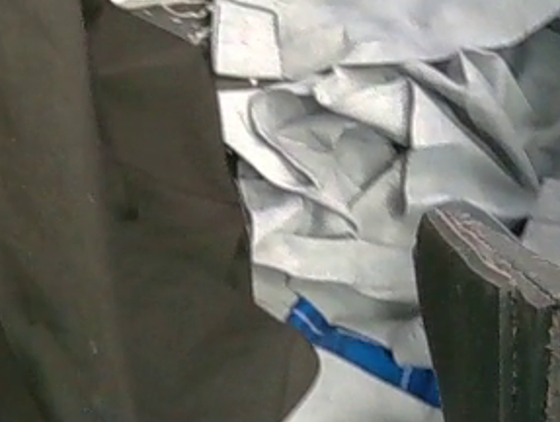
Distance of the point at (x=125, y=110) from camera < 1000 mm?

yes

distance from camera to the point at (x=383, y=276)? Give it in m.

I'd estimate 0.530 m.

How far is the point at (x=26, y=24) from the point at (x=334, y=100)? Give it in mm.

Somewhere around 415 mm.

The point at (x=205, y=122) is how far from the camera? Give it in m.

Looks like 0.520 m.

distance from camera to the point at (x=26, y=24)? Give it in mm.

It's 114 mm away.

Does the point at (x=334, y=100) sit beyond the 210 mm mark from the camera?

yes

